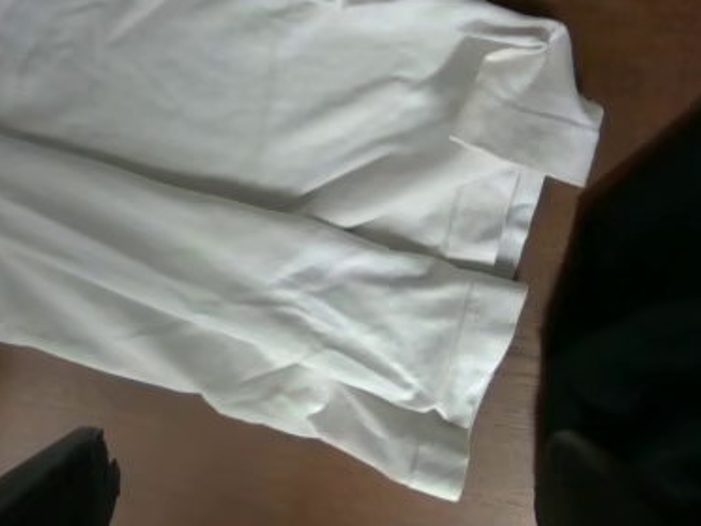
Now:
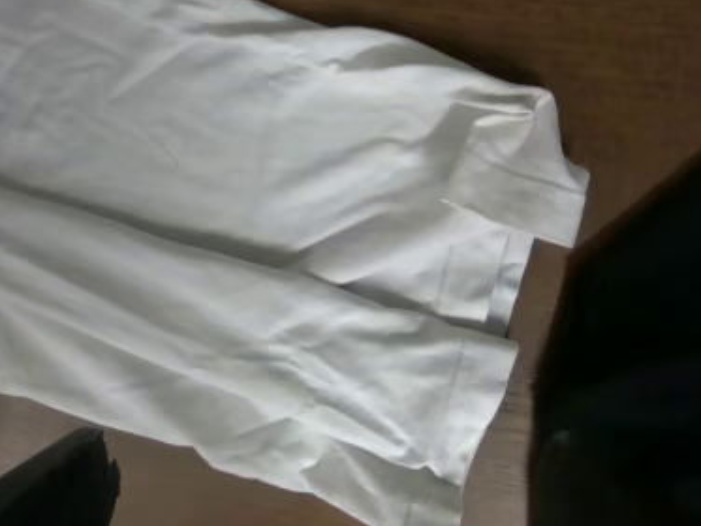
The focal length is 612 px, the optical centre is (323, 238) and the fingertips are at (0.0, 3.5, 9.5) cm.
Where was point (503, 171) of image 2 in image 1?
[514, 108]
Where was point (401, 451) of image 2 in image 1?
[408, 395]
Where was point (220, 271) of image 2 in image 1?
[225, 216]
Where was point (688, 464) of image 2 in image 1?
[698, 406]
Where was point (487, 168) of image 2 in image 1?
[498, 104]
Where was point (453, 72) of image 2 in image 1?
[464, 4]
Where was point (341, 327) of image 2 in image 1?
[347, 271]
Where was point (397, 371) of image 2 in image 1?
[404, 314]
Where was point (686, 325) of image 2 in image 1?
[699, 266]
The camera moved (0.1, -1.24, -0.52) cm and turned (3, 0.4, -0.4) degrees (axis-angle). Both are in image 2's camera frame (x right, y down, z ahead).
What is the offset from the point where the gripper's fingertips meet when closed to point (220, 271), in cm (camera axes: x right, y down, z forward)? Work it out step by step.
Match in image 1: (225, 216)
Lens distortion: small
With the camera's turn undone = (225, 216) rotated by (-3, -0.4, 0.4) degrees = (221, 247)
Shift in y = 247 - 271 = -24 px
Pixels from centre = 247 - 238 = 9 px
Depth = (focal length * move down - pixels from centre * move ahead) / shift = (612 * (-1.24) - 9 * (-0.52)) / (-24) = (-758.88 - (-4.68)) / (-24) = -754.2 / (-24) = 31.4 cm
Right of the camera = (x - centre x) * depth / focal length = (220 - 323) * 31.4 / 612 = -5.3 cm
Down from the camera = (y - centre y) * depth / focal length = (271 - 238) * 31.4 / 612 = 1.7 cm
From the fingertips = (right, down, depth) - fingertips = (-5.3, 1.7, 31.4) - (0.0, 3.5, 9.5) = (-5.3, -1.8, 21.9) cm
If I closed now, would that point be between the fingertips? no
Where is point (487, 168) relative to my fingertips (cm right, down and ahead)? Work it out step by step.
Match in image 1: (498, 104)
Lens distortion: small
With the camera's turn undone = (498, 104) rotated by (-3, -0.4, 0.4) degrees = (492, 139)
Shift in y = 139 - 168 = -29 px
Pixels from centre = 139 - 238 = -99 px
Depth = (focal length * move down - pixels from centre * move ahead) / shift = (612 * (-1.24) - (-99) * (-0.52)) / (-29) = (-758.88 - 51.48) / (-29) = -810.36 / (-29) = 27.9 cm
Right of the camera = (x - centre x) * depth / focal length = (487 - 323) * 27.9 / 612 = 7.5 cm
Down from the camera = (y - centre y) * depth / focal length = (168 - 238) * 27.9 / 612 = -3.2 cm
From the fingertips = (right, down, depth) - fingertips = (7.5, -3.2, 27.9) - (0.0, 3.5, 9.5) = (7.5, -6.7, 18.4) cm
If I closed now, would that point be between the fingertips? no
